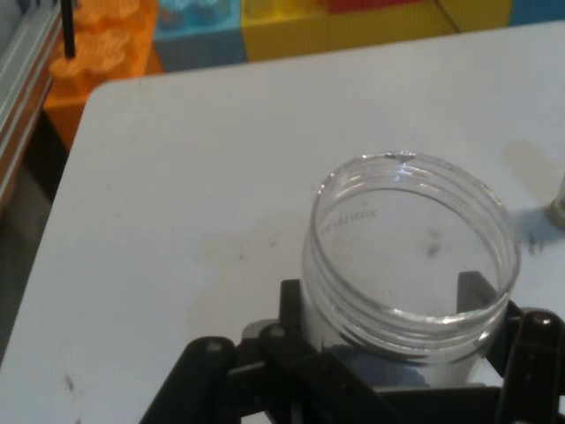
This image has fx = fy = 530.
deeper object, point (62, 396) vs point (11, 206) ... point (11, 206)
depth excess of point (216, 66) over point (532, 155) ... 429 millimeters
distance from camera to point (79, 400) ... 397 millimeters
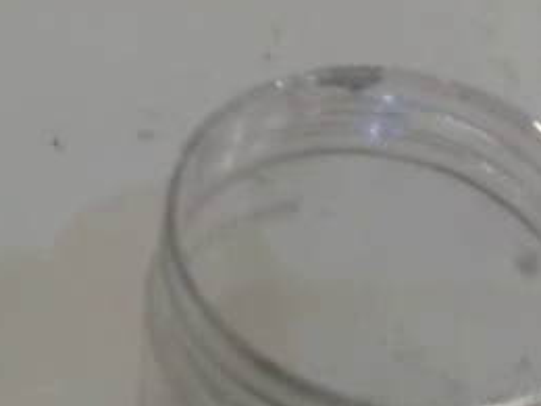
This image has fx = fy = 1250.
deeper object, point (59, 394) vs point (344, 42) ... point (344, 42)
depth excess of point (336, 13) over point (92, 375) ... 122 millimeters
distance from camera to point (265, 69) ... 448 millimeters
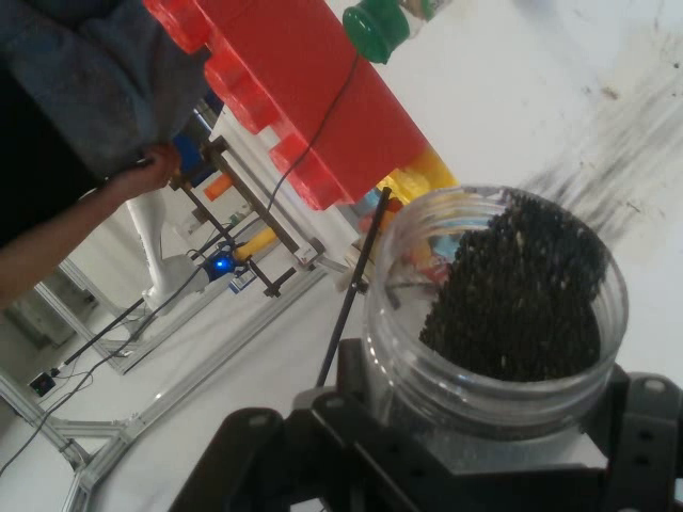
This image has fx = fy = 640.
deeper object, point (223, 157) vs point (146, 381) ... point (146, 381)
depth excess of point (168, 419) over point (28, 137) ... 1999 millimeters
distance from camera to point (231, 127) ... 2016 millimeters
